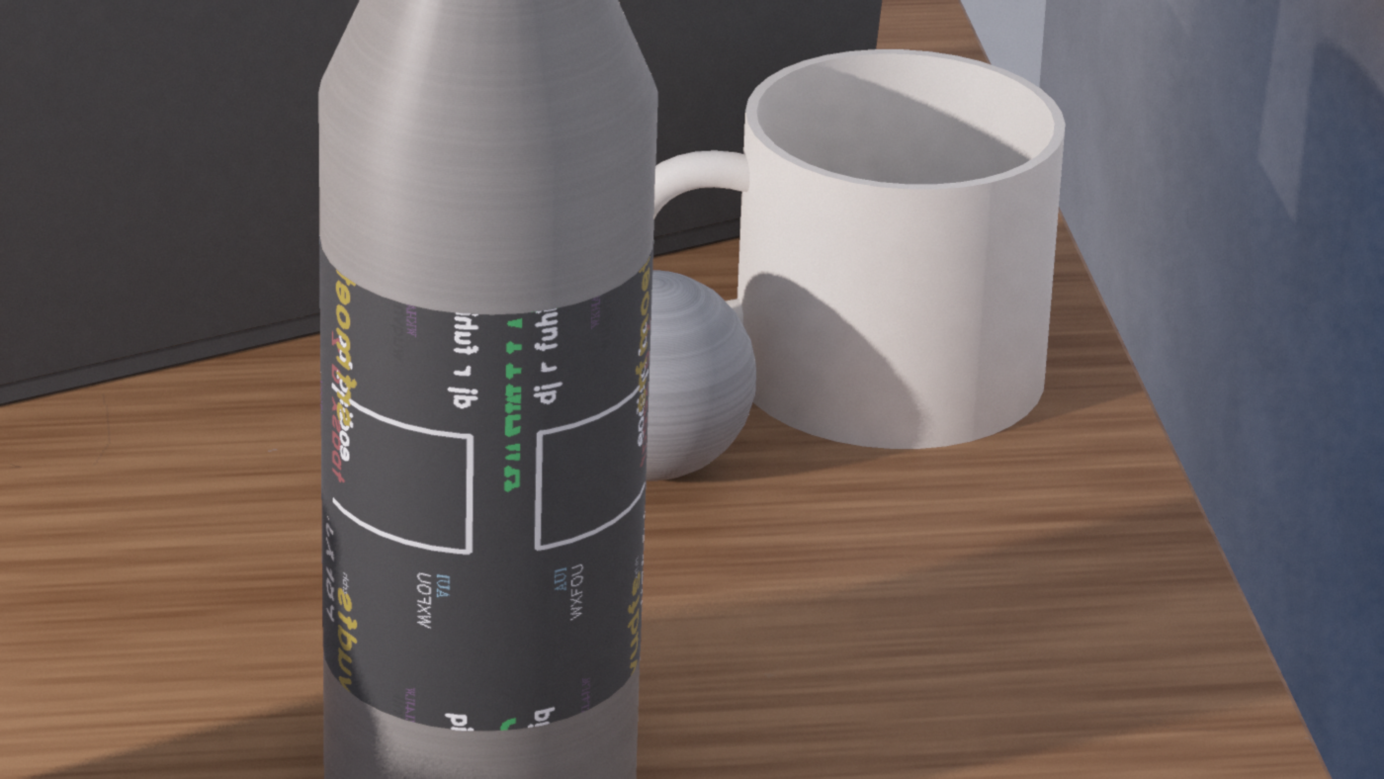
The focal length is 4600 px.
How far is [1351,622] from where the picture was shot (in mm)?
1418

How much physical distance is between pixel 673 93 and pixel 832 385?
11.6cm

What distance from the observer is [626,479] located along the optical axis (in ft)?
3.477

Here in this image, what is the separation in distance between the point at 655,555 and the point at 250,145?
0.165 m

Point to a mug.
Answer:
(893, 263)

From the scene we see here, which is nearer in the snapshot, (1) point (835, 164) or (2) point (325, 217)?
(2) point (325, 217)

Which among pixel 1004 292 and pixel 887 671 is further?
pixel 1004 292

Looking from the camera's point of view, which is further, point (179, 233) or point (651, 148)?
point (179, 233)

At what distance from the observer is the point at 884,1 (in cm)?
153.1

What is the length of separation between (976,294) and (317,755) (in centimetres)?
23.9

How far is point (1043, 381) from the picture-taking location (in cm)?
130.0

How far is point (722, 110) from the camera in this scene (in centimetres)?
134.4

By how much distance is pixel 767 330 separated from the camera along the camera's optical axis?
1275 mm

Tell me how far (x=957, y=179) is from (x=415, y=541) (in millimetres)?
320

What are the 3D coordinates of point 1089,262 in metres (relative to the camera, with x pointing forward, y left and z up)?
(1.742, -0.151, 0.048)

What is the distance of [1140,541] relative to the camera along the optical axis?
4.043 ft

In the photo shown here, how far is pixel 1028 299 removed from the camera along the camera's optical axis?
1268mm

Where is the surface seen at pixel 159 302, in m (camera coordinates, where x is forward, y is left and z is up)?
(1.280, 0.148, 0.024)
